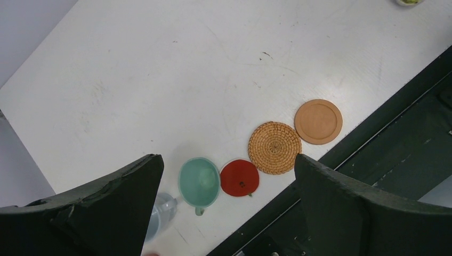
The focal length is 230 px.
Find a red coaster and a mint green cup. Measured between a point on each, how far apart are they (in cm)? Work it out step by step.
Red coaster: pixel (239, 177), depth ≈ 48.9 cm
Mint green cup: pixel (199, 181), depth ≈ 50.1 cm
Gap across the image ≈ 8.6 cm
Depth gap = 50.1 - 48.9 = 1.2 cm
Distance = √(gap across the image² + depth gap²) = √(8.6² + 1.2²) = 8.7 cm
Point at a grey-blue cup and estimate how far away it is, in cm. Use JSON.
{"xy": [160, 213], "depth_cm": 42.5}
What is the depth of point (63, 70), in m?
0.61
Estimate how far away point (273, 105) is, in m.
0.48
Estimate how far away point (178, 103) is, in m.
0.53
